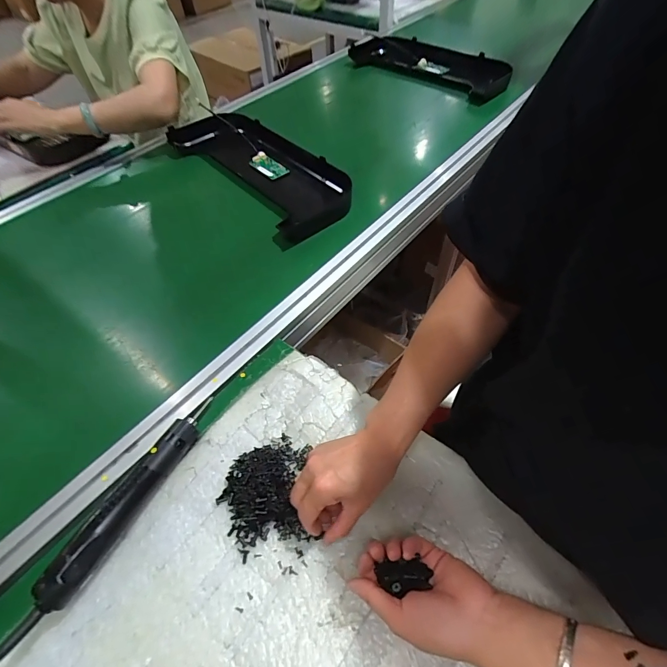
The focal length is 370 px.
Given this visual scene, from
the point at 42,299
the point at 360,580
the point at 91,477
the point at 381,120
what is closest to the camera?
the point at 360,580

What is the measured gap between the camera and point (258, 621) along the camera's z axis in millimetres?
346

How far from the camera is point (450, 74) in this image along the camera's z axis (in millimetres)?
1122

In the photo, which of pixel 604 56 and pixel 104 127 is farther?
pixel 104 127

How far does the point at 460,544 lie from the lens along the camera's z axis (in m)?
0.38

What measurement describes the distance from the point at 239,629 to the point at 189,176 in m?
0.83

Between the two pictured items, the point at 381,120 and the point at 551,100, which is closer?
the point at 551,100

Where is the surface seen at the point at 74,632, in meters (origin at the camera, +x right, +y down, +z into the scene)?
(-0.239, 0.276, 0.345)

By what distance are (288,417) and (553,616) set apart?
30.9 cm

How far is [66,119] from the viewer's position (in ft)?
2.53

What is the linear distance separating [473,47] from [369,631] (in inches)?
94.54

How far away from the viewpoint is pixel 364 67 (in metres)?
1.21

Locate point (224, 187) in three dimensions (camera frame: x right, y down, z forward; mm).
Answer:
(-227, -304, 777)

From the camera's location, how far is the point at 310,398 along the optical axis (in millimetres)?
477

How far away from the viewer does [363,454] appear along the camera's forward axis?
1.159ft

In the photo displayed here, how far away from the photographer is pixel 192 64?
3.091 ft

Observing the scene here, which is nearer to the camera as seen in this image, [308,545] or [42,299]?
[308,545]

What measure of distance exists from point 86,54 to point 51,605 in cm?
114.6

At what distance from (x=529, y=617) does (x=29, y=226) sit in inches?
38.79

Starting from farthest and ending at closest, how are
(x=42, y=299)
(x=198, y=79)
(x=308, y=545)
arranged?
(x=198, y=79)
(x=42, y=299)
(x=308, y=545)

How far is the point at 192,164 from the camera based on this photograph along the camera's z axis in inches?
33.60

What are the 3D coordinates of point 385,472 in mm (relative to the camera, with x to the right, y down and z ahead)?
(50, 133, 356)

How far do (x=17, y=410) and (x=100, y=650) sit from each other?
1.162 feet
